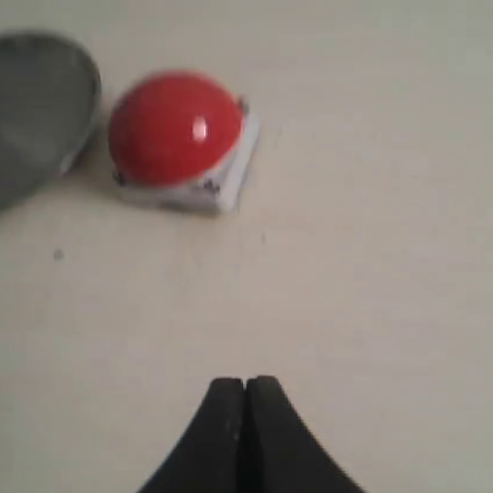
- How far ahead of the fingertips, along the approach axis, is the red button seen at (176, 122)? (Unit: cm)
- 25.9 centimetres
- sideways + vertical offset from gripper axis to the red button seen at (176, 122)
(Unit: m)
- left: 0.036 metres, then up: 0.028 metres
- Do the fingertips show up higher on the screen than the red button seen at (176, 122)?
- no
